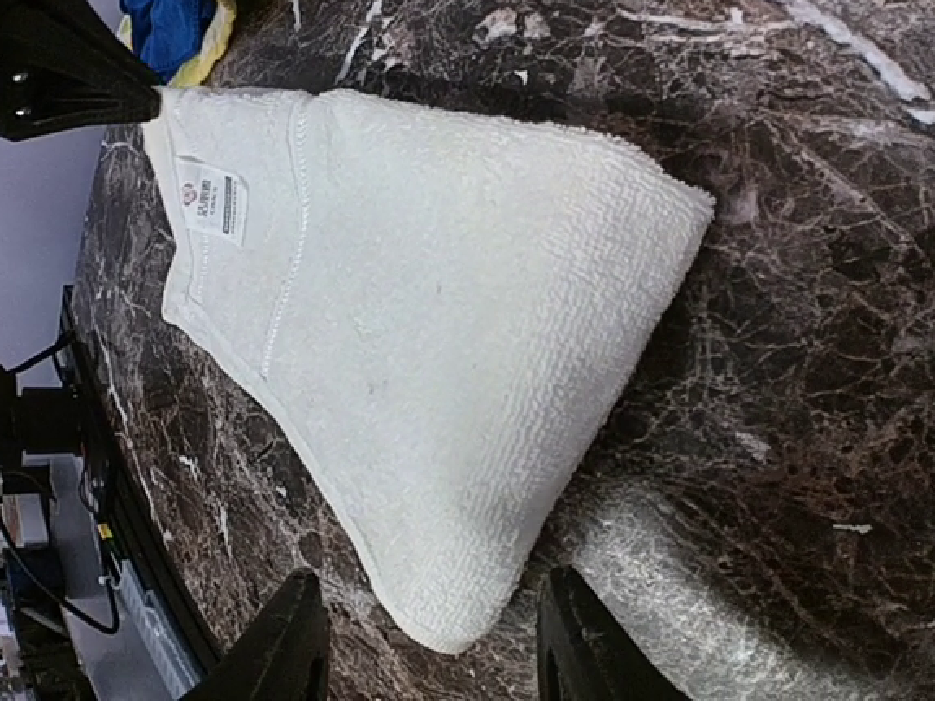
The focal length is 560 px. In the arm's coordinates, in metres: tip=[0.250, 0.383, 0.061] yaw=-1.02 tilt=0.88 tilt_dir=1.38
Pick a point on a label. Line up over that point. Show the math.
Label: at (212, 195)
Spot straight below the gripper: (514, 557)
Offset right in the picture ≈ -0.147 m
Offset up in the picture ≈ 0.114 m
Picture right, in the arm's axes = (cos(yaw), sin(yaw)) = (cos(-1.02), sin(-1.02)) = (0.523, -0.852)
Picture up, in the arm's axes = (-sin(yaw), cos(yaw)) = (0.852, 0.523)
Move = offset right × picture right + offset up × picture up = -0.147 × (0.523, -0.852) + 0.114 × (0.852, 0.523) = (0.020, 0.185) m
New position = tip + move = (0.250, 0.383) + (0.020, 0.185) = (0.270, 0.568) m
Length of the move = √(0.020² + 0.185²) = 0.186 m
Already lined up (within 0.02 m)? 0.186 ≥ 0.02, so no
